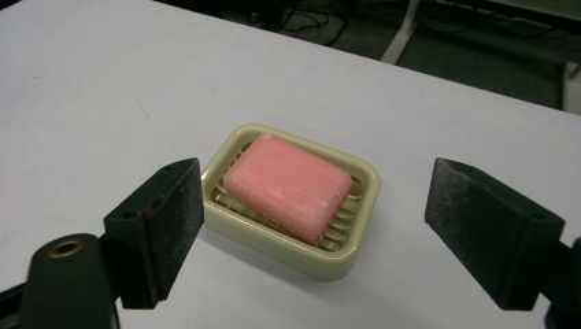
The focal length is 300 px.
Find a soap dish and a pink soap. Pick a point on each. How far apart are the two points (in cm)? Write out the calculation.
Soap dish: at (325, 261), depth ≈ 18.2 cm
Pink soap: at (281, 180), depth ≈ 19.8 cm
Offset in the image plane ≈ 5.6 cm
Depth offset = 19.8 - 18.2 = 1.6 cm
Distance = sqrt(offset in the image plane^2 + depth offset^2) = sqrt(5.6^2 + 1.6^2) = 5.8 cm
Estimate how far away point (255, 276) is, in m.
0.206
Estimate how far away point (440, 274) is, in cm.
20.4
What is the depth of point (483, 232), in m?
0.076
